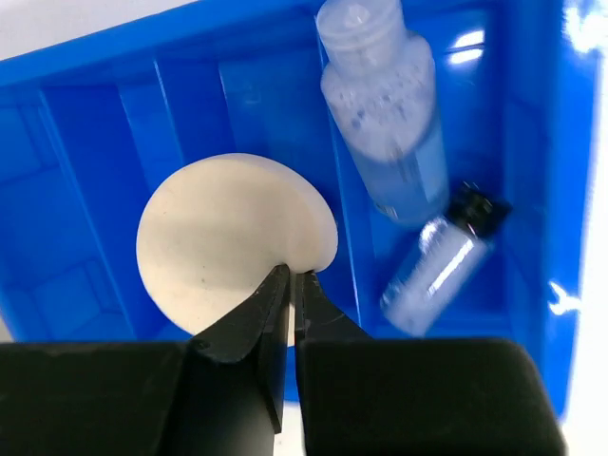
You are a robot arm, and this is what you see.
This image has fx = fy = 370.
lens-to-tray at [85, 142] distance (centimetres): 23.3
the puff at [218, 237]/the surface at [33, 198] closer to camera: puff at [218, 237]
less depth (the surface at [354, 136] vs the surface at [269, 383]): surface at [269, 383]
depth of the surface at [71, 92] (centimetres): 22.4
